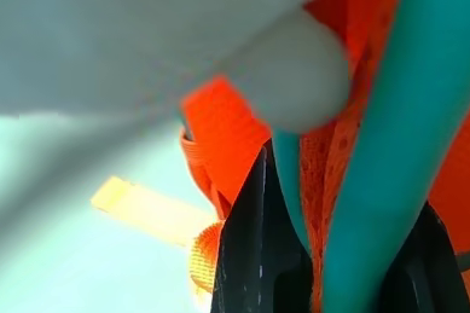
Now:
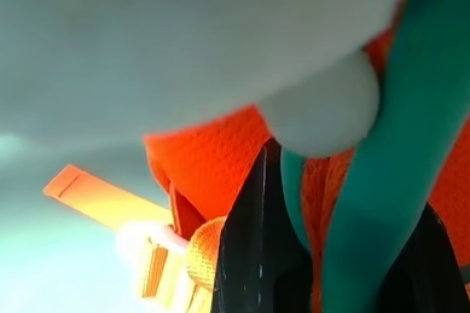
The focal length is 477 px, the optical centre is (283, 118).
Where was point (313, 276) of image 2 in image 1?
moved
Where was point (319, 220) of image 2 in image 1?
moved
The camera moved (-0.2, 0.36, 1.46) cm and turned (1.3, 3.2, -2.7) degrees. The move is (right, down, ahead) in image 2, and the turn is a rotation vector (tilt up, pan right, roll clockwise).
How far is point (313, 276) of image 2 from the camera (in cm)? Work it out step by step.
In image 1: it moved, so can't triangulate
Estimated depth ≈ 8.5 cm
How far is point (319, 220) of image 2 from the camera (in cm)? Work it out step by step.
In image 1: it moved, so can't triangulate
Estimated depth ≈ 8.5 cm
